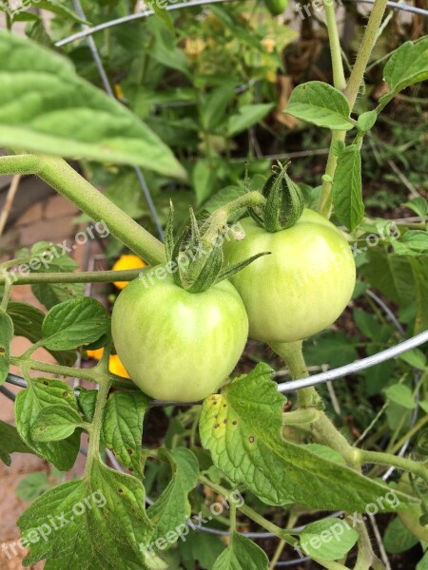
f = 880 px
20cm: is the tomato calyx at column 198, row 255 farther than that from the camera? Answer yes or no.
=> Yes
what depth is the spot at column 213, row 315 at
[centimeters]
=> 35.3cm
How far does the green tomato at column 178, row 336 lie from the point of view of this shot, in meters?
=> 0.351m
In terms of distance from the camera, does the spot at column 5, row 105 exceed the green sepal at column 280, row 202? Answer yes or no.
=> No
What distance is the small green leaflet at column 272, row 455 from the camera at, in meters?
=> 0.346m
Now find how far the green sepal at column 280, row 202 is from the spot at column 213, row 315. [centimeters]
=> 6.0cm
